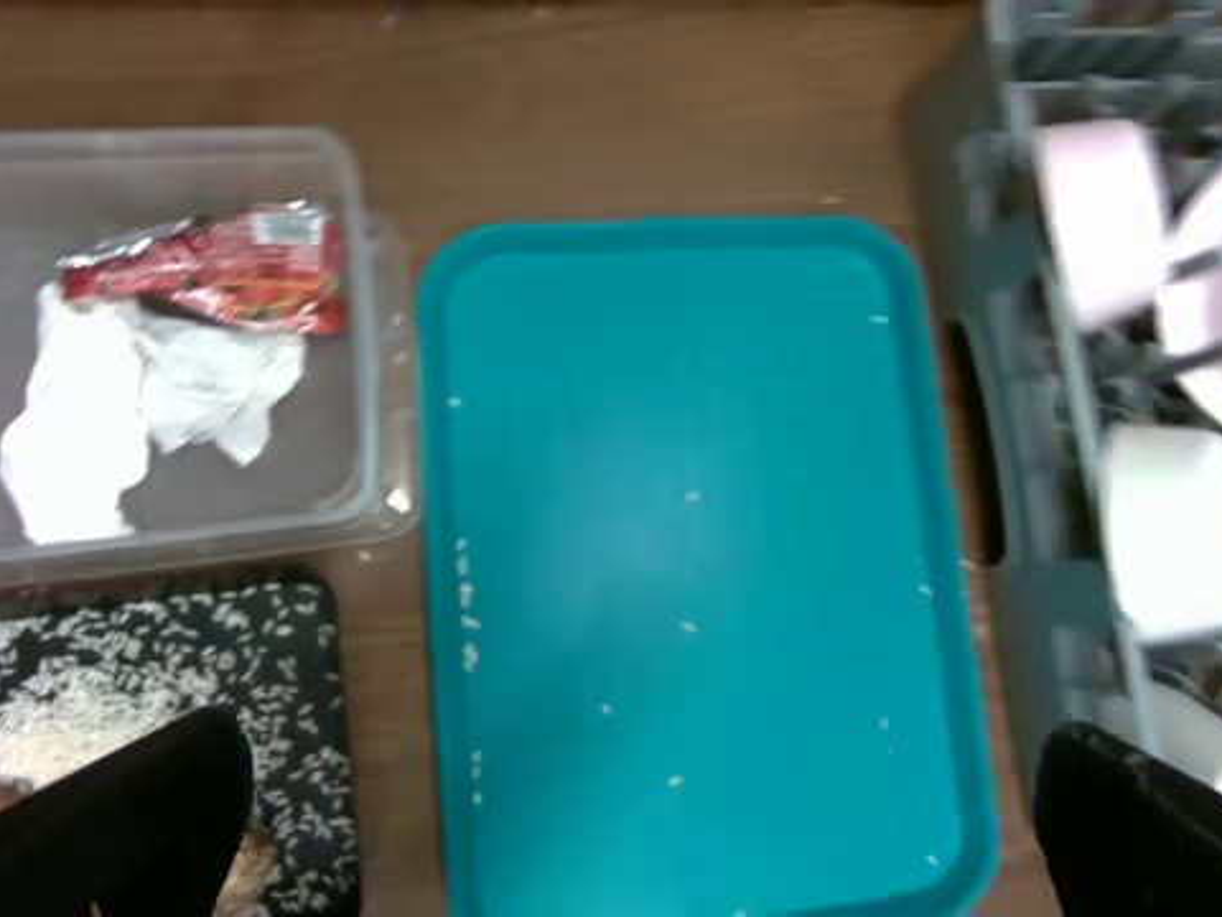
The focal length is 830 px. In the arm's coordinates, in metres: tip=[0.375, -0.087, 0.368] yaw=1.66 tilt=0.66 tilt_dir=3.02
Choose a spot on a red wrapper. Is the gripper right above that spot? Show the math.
Red wrapper: at (240, 268)
Going straight down, the gripper lands at: (532, 647)
Offset right in the image ≈ -0.163 m
Offset up in the image ≈ 0.196 m
Image right, in the arm's axes = (cos(yaw), sin(yaw)) = (cos(1.66), sin(1.66)) = (-0.089, 0.996)
Image up, in the arm's axes = (-sin(yaw), cos(yaw)) = (-0.996, -0.089)
Move = offset right × image right + offset up × image up = -0.163 × (-0.089, 0.996) + 0.196 × (-0.996, -0.089) = (-0.181, -0.180) m
Target = tip + move = (0.375, -0.087) + (-0.181, -0.180) = (0.194, -0.267) m
Length of the move = √((-0.181)² + (-0.180)²) = 0.255 m
Lined up (within 0.02 m)? 0.255 ≥ 0.02, so no
